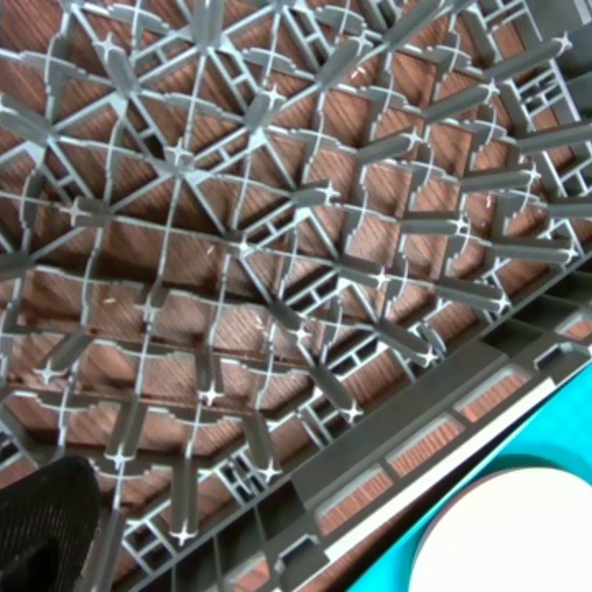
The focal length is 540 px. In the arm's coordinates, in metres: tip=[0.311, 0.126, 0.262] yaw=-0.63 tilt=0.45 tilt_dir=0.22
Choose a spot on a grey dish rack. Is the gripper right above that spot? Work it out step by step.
Grey dish rack: pixel (586, 173)
Spot straight below the gripper: (229, 302)
Error right in the picture ≈ 0.258 m
Error up in the picture ≈ 0.091 m
Picture right, in the arm's axes = (cos(yaw), sin(yaw)) = (cos(-0.63), sin(-0.63)) = (0.808, -0.589)
Picture up, in the arm's axes = (-sin(yaw), cos(yaw)) = (0.589, 0.808)
Move = error right · picture right + error up · picture up = 0.258 · (0.808, -0.589) + 0.091 · (0.589, 0.808) = (0.262, -0.078) m
Target = tip + move = (0.311, 0.126) + (0.262, -0.078) = (0.573, 0.048) m
Distance to move = √(0.262² + (-0.078)²) = 0.273 m
Lined up (within 0.02 m)? 0.273 ≥ 0.02, so no
